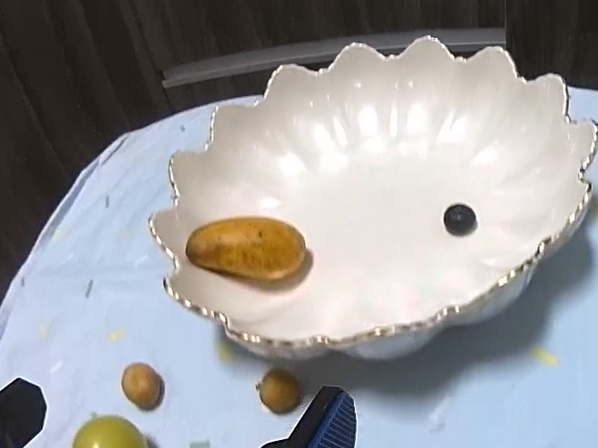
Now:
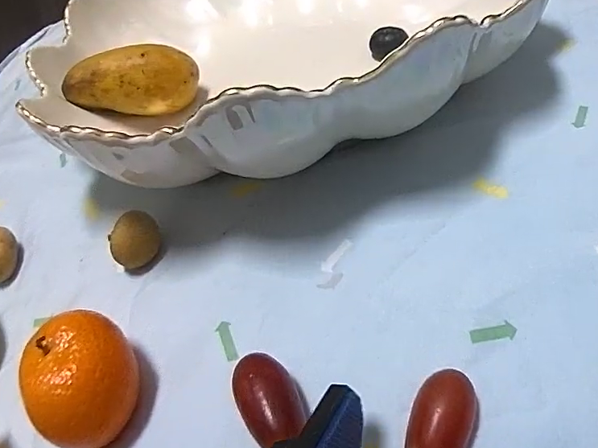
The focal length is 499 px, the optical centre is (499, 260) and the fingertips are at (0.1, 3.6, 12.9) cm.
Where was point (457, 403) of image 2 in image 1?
out of view
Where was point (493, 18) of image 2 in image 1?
[547, 246]
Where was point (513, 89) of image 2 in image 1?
[559, 263]
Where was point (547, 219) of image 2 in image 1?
[585, 381]
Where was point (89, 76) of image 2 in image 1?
[214, 249]
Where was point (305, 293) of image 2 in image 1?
[421, 436]
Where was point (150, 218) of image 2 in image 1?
[291, 374]
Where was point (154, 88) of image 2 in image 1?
[272, 263]
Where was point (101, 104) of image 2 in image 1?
[225, 269]
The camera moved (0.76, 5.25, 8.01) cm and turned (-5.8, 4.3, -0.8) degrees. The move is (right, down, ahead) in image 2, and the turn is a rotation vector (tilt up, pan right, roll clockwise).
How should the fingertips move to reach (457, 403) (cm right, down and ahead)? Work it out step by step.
In image 1: out of view, so can't triangulate
Depth ≈ 12.7 cm
Right of the camera ≈ -1.1 cm
Down from the camera ≈ 3.8 cm
Offset = (right, down, depth) - fingertips = (-1.1, 3.8, 12.7) - (0.1, 3.6, 12.9) = (-1.2, 0.2, -0.2) cm
If I closed now, would that point be between the fingertips? yes
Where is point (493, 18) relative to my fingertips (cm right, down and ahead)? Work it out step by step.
In image 1: (547, 246)
Lens distortion: too large to triangulate
Depth ≈ 15.8 cm
Right of the camera ≈ -0.2 cm
Down from the camera ≈ -8.4 cm
Offset = (right, down, depth) - fingertips = (-0.2, -8.4, 15.8) - (0.1, 3.6, 12.9) = (-0.3, -12.0, 2.9) cm
If I closed now, would that point be between the fingertips? no
